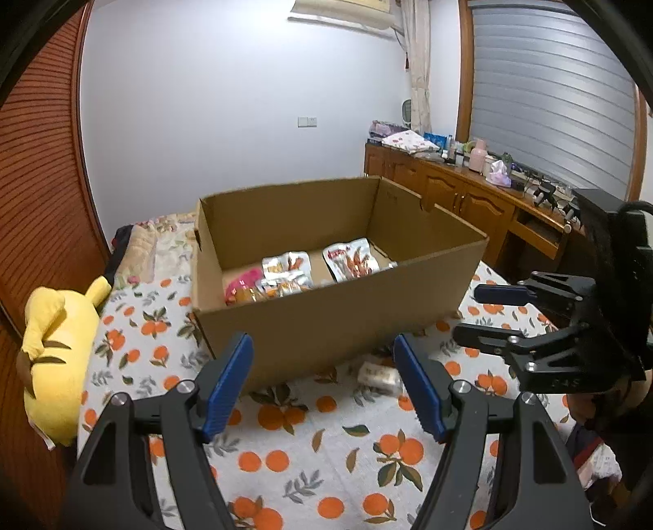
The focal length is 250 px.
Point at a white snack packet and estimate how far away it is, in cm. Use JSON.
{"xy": [352, 260], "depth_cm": 37.5}
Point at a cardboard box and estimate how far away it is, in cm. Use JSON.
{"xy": [302, 334], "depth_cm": 18.9}
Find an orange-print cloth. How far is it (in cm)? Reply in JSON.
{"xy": [318, 451], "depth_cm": 17.3}
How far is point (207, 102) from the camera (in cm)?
140.5
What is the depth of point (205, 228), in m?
0.290
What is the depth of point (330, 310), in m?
0.185
